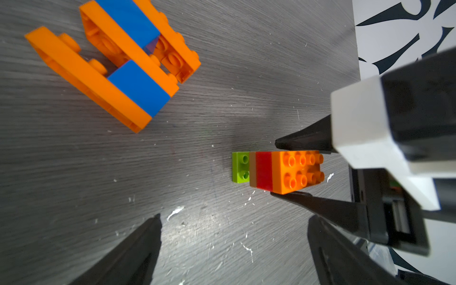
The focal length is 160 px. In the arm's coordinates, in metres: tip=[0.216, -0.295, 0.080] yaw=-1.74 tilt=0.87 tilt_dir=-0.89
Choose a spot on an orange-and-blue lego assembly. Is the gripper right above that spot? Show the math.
Orange-and-blue lego assembly: at (129, 31)
Going straight down, the gripper lands at: (187, 205)
Offset right in the picture ≈ -0.057 m
Offset up in the picture ≈ 0.114 m
Picture right, in the arm's axes = (cos(yaw), sin(yaw)) = (cos(-1.74), sin(-1.74)) = (-0.168, -0.986)
Picture up, in the arm's axes = (-sin(yaw), cos(yaw)) = (0.986, -0.168)
Move = offset right × picture right + offset up × picture up = -0.057 × (-0.168, -0.986) + 0.114 × (0.986, -0.168) = (0.122, 0.037) m
Target = tip + move = (0.216, -0.295) + (0.122, 0.037) = (0.338, -0.258) m
Distance to move = √(0.122² + 0.037²) = 0.127 m
Lined up (within 0.02 m)? 0.127 ≥ 0.02, so no
